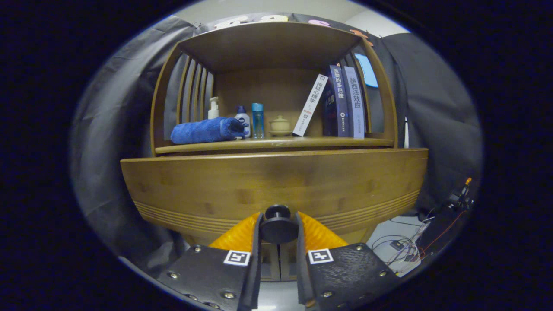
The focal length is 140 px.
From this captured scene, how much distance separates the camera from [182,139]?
270 millimetres

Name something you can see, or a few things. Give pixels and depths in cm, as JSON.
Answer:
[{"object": "rolled blue plush towel", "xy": [206, 130], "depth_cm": 26.9}, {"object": "broad wooden cabinet", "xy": [276, 181], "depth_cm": 14.8}, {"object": "counter", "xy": [276, 144], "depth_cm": 23.4}, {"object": "round dark drawer knob", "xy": [278, 225], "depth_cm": 11.1}]

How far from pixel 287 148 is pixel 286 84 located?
0.443 meters

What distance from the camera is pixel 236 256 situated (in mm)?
62

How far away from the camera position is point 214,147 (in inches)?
9.14

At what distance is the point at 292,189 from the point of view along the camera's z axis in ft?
0.493

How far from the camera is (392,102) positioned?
211 mm

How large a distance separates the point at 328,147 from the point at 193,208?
0.791ft

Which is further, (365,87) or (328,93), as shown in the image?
(328,93)

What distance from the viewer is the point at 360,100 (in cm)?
30.7

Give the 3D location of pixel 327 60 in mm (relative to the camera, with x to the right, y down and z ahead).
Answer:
(191, -465, 404)

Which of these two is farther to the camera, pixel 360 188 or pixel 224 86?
pixel 224 86

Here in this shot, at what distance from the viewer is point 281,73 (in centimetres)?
50.4

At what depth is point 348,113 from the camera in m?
0.342

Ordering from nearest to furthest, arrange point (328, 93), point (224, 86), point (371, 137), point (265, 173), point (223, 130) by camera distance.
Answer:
point (265, 173)
point (223, 130)
point (371, 137)
point (328, 93)
point (224, 86)

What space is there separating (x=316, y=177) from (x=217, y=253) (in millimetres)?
126

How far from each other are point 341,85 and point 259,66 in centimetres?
36.4

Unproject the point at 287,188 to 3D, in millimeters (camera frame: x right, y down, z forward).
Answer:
(8, 34, 150)
